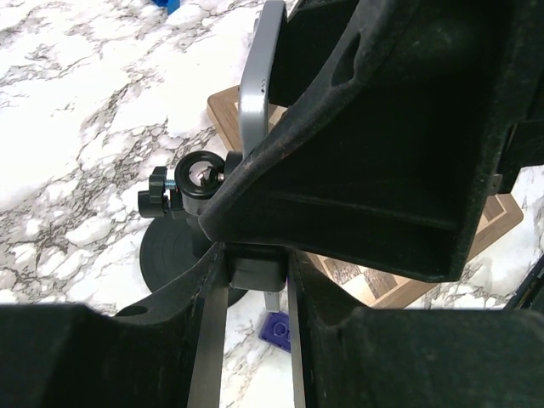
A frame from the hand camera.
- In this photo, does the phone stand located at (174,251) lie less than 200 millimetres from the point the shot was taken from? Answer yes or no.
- no
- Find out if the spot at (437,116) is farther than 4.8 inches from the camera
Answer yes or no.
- no
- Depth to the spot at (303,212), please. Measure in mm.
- Maybe 99 millimetres.
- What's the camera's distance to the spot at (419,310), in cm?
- The spot at (419,310) sits about 3.4 centimetres away.
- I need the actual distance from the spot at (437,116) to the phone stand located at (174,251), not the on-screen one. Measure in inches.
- It's about 11.1 inches.
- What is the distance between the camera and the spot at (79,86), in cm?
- Maybe 34.0 centimetres.
